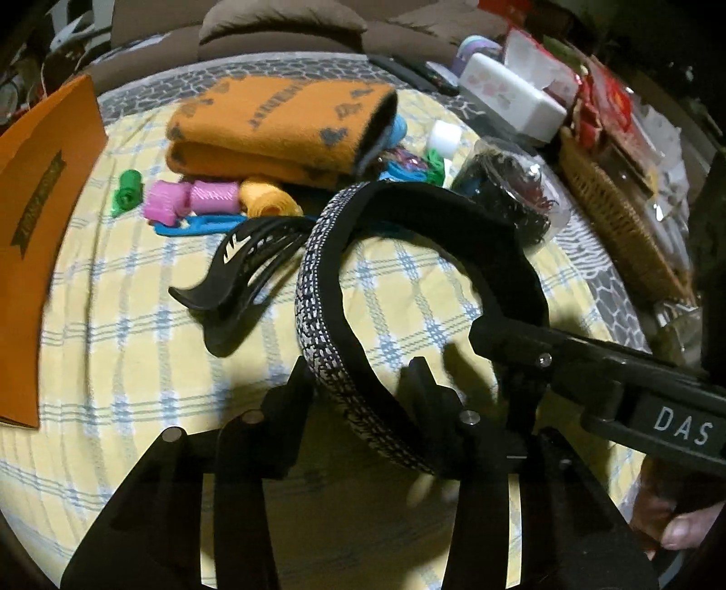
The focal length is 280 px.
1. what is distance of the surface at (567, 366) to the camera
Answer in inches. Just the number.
2.7
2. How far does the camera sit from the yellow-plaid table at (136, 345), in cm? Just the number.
10.9
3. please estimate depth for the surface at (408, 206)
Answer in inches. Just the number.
5.8
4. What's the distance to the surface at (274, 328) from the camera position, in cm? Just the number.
13.2
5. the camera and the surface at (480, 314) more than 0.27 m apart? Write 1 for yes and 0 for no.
0
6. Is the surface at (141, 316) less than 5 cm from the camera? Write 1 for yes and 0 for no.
0
